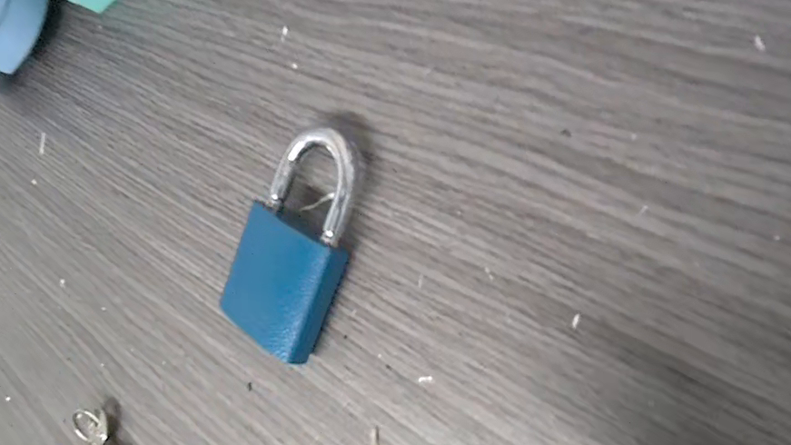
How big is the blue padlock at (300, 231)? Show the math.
Real size: about 6.2 cm
Edges: (261, 345), (335, 130)
Size in the image = sqrt((335 - 261)^2 + (345 - 130)^2) = 227 px
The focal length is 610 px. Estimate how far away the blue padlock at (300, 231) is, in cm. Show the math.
Depth = focal length * real size / size in the image = 610 * 6.2 / 227 = 16.7 cm
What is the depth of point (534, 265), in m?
0.148
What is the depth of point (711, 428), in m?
0.124
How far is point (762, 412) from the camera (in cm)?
11.9
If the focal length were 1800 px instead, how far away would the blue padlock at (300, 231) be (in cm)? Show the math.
Depth = focal length * real size / size in the image = 1800 * 6.2 / 227 = 49.2 cm
